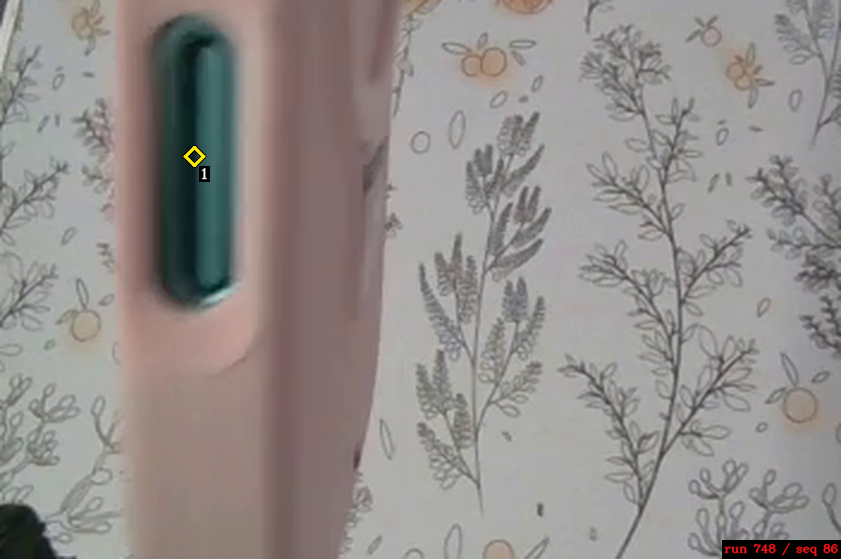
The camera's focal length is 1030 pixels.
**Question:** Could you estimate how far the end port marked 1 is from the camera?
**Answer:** 2.6 in

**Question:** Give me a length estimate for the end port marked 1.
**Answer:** 0.7 in

